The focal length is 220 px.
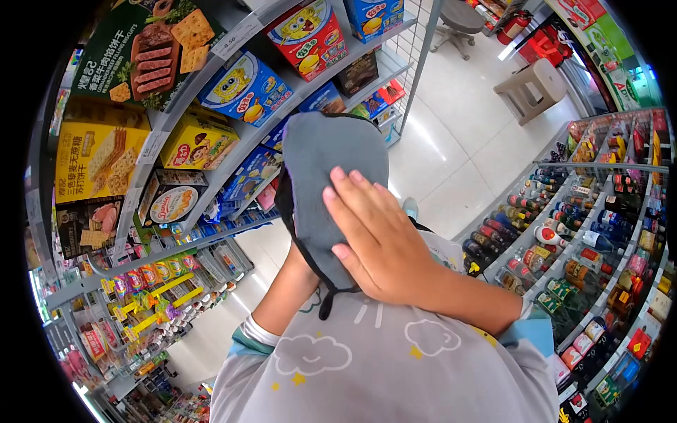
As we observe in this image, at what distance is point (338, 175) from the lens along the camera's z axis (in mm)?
206

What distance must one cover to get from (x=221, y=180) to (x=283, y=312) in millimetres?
285

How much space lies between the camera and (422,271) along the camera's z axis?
228 mm

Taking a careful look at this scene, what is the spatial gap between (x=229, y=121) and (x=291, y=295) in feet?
1.138

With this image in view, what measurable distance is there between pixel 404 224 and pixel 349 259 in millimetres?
73

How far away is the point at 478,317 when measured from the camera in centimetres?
23.7

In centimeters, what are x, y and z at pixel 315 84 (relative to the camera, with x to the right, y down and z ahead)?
(-6.9, -22.5, 32.9)

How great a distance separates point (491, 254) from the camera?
109.2 centimetres

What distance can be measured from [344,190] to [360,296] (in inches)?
6.26

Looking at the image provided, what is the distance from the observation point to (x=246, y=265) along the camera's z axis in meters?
1.506

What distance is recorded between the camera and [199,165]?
1.019 feet

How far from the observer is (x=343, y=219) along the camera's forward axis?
8.27 inches

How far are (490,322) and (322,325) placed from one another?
0.238 metres

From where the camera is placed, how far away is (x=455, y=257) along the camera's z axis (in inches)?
18.50

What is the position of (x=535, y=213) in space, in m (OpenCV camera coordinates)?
(1.255, 0.006, 1.111)

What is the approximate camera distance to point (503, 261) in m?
0.940

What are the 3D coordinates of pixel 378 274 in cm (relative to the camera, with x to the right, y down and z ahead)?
(2.5, 6.5, 22.0)

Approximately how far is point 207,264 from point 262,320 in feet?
4.274
